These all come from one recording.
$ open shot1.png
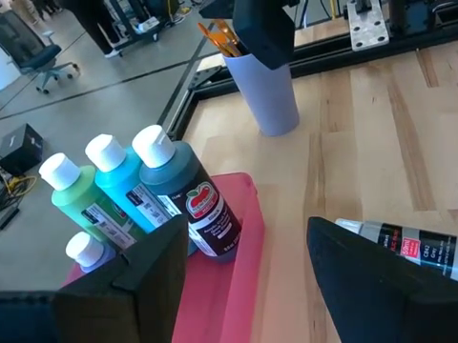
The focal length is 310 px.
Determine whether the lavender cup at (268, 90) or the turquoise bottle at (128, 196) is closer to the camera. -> The turquoise bottle
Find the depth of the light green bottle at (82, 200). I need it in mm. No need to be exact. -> 277 mm
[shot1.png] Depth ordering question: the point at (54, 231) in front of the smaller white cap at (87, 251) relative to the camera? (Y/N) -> N
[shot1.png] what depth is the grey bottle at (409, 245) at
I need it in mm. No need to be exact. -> 240 mm
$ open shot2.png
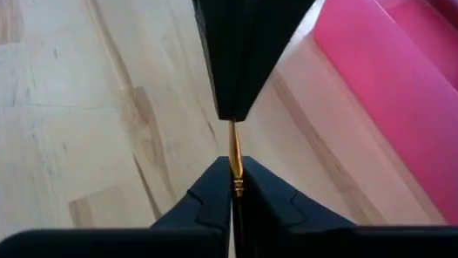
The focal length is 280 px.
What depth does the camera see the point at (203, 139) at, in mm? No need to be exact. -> 197 mm
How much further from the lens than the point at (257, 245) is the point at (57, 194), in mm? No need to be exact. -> 78 mm
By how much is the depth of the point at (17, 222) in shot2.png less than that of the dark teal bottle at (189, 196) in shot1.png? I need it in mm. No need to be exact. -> 104 mm
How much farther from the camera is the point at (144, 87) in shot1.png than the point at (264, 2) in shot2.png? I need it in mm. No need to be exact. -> 2933 mm
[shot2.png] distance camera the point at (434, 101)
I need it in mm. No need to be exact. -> 184 mm
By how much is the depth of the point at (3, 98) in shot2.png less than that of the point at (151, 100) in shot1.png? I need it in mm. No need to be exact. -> 2575 mm
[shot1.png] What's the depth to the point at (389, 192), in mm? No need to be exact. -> 313 mm
